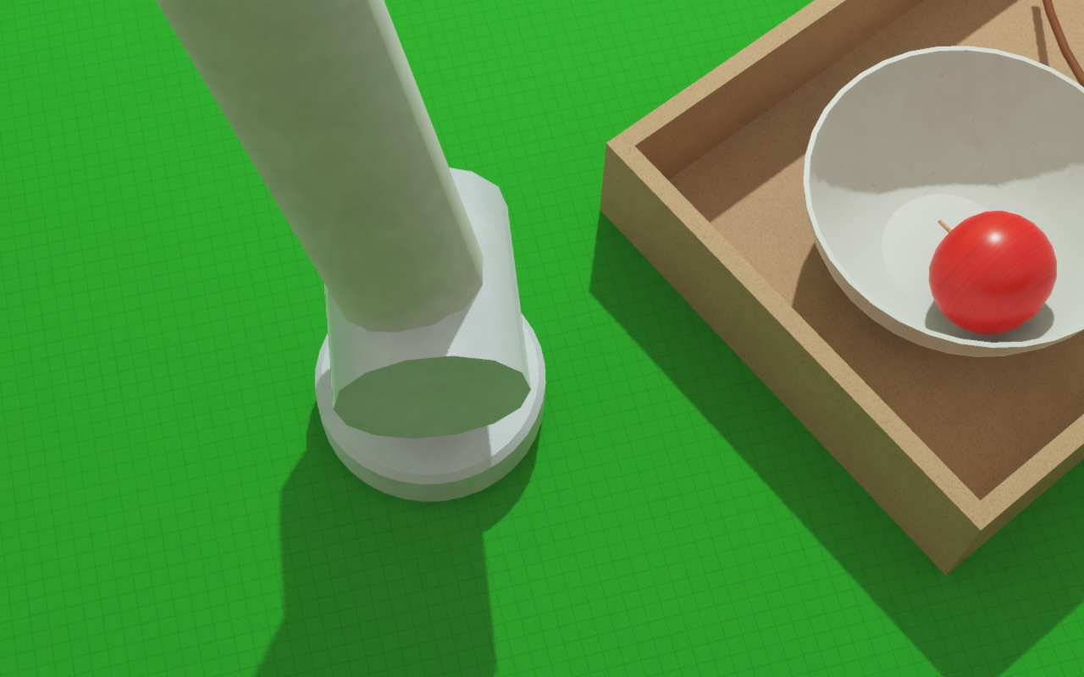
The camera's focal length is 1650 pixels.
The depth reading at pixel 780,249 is 1000 millimeters.
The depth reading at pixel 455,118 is 1041 millimeters.
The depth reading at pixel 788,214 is 1011 millimeters.
